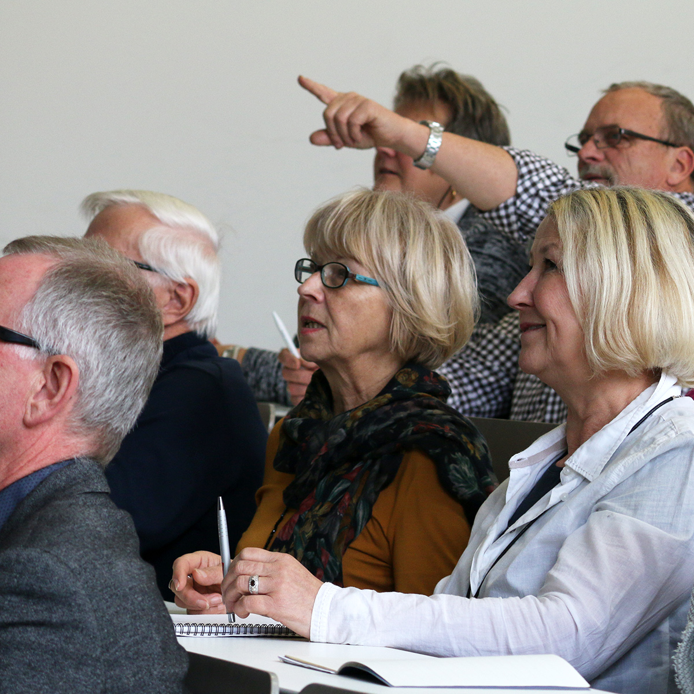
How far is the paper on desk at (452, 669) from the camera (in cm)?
404.4
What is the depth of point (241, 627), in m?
4.264
